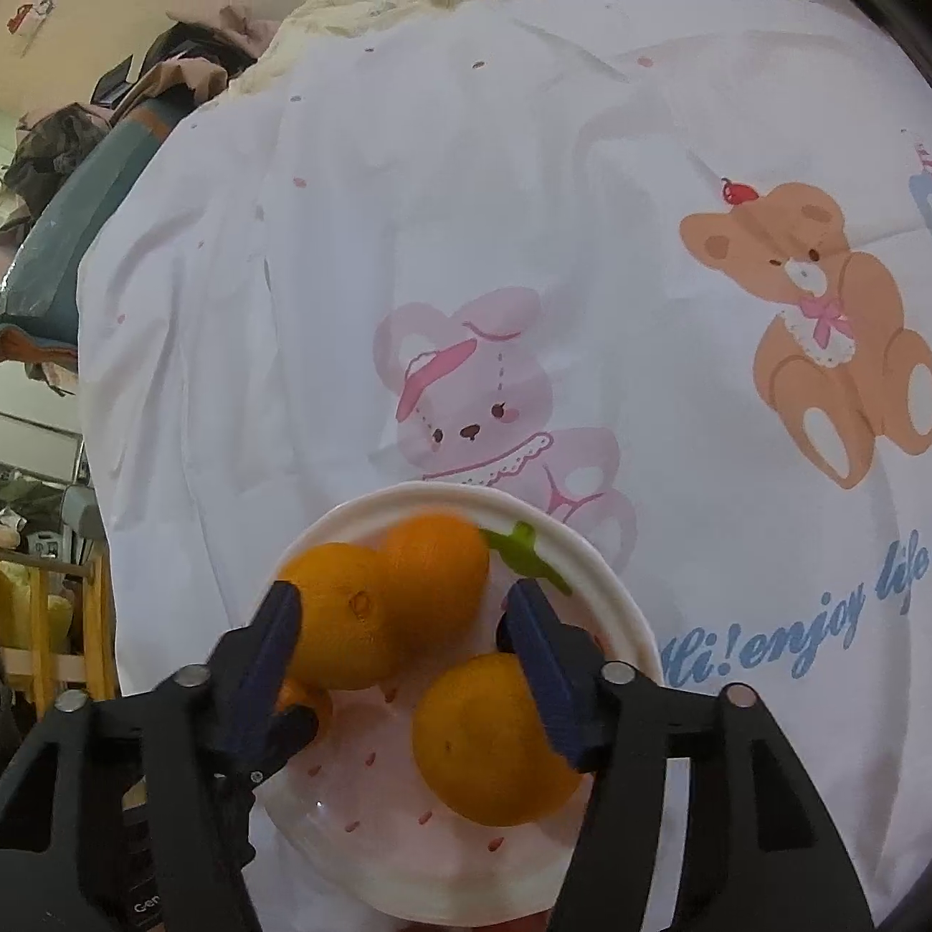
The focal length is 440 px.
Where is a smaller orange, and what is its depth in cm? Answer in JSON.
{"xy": [439, 555], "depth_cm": 14.6}
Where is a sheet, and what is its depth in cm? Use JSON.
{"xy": [654, 269], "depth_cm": 14.5}
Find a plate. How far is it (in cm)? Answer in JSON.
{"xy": [355, 804], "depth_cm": 17.2}
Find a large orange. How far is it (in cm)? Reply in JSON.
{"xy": [483, 752], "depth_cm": 10.9}
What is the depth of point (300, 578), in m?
0.162
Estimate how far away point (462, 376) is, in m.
0.191
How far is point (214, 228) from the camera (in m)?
0.357
